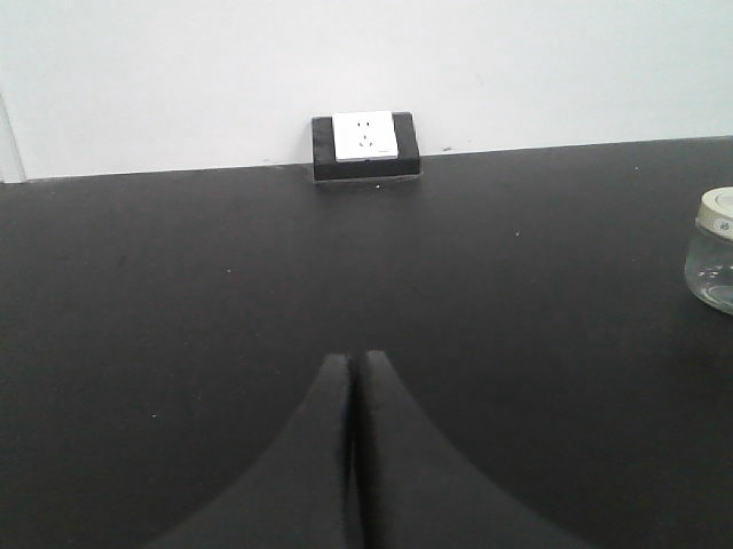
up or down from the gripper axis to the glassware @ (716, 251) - down
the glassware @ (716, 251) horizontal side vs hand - right
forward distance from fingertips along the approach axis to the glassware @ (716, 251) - 281 millimetres
